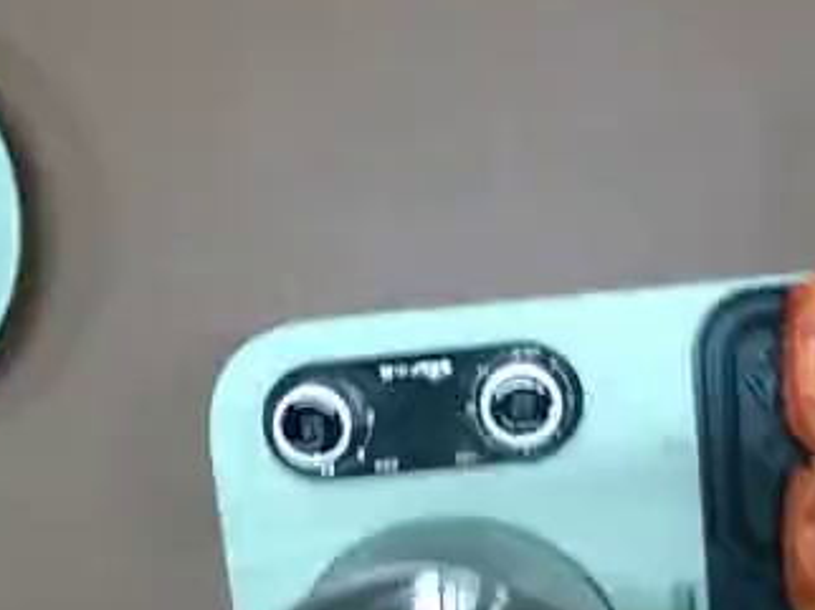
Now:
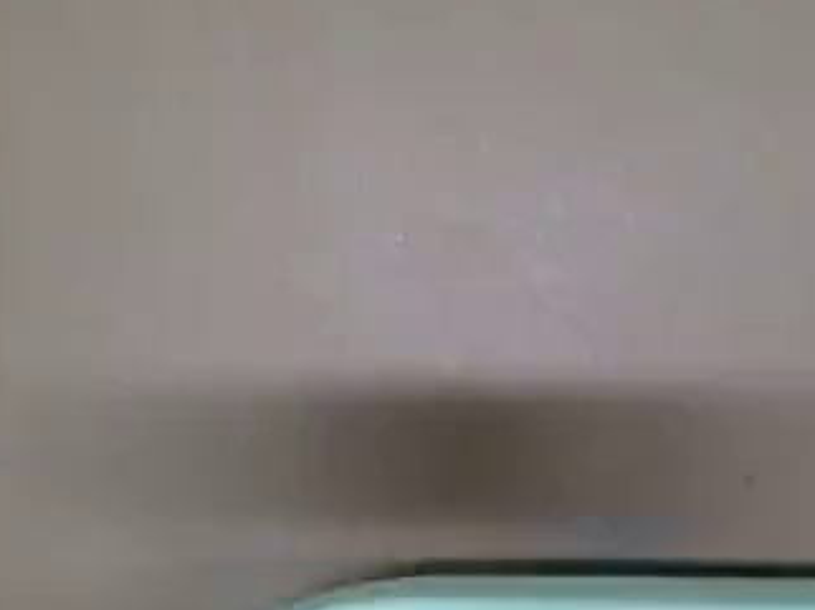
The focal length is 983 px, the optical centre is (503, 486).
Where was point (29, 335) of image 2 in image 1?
[131, 249]
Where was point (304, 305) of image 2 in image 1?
[256, 218]
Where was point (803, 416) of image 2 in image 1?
[497, 241]
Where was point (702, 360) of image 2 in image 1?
[445, 220]
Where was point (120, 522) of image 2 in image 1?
[183, 334]
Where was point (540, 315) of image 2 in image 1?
[365, 208]
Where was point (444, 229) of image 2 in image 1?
[315, 174]
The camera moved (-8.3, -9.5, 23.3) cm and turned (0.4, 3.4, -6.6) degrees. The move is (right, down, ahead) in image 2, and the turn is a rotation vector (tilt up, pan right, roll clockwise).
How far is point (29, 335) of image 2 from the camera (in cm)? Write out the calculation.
In image 1: (131, 249)
Lens distortion: small
With the camera's turn undone = (131, 249) rotated by (-0.4, -3.4, 6.6) degrees = (94, 205)
Disparity in y = 205 - 335 = -130 px
Pixels from centre = 205 - 486 = -281 px
Depth = (focal length * move down - pixels from centre * move ahead) / disparity = (983 * (-9.5) - (-281) * 23.3) / (-130) = (-9338.5 - (-6547.3)) / (-130) = -2791.2 / (-130) = 21.5 cm
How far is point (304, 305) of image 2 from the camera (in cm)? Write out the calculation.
In image 1: (256, 218)
Lens distortion: small
With the camera's turn undone = (256, 218) rotated by (-0.4, -3.4, 6.6) degrees = (226, 191)
Disparity in y = 191 - 305 = -114 px
Pixels from centre = 191 - 486 = -295 px
Depth = (focal length * move down - pixels from centre * move ahead) / disparity = (983 * (-9.5) - (-295) * 23.3) / (-114) = (-9338.5 - (-6873.5)) / (-114) = -2465 / (-114) = 21.6 cm
